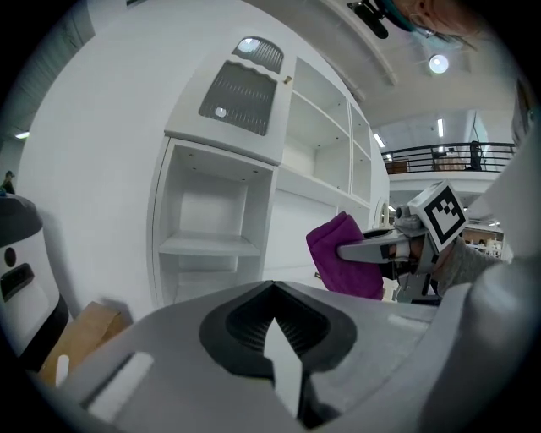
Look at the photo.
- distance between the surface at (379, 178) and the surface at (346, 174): 142 centimetres
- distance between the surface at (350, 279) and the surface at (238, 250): 26 centimetres
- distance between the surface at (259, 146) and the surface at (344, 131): 51 centimetres
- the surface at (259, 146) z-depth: 30 centimetres
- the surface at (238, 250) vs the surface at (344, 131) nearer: The surface at (238, 250)
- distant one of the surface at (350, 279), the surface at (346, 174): The surface at (346, 174)
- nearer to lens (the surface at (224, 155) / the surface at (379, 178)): The surface at (224, 155)
